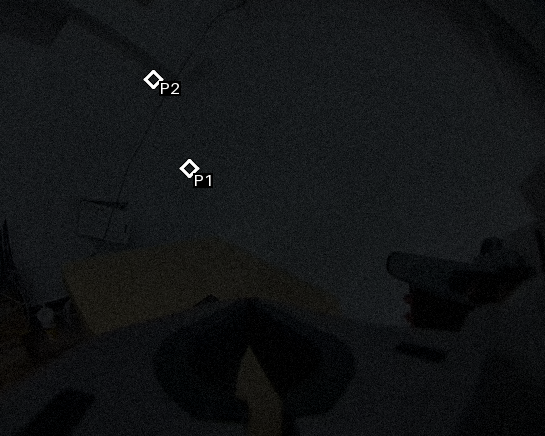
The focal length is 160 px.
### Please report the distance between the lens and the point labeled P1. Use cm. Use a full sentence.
The point labeled P1 appears at a camera distance of 75.3 centimeters.

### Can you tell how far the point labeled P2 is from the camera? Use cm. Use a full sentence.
The point labeled P2 is at a depth of 55.7 centimeters.

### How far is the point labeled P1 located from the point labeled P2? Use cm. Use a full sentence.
A string stretched from the point labeled P1 to the point labeled P2 would measure 54.4 centimeters.

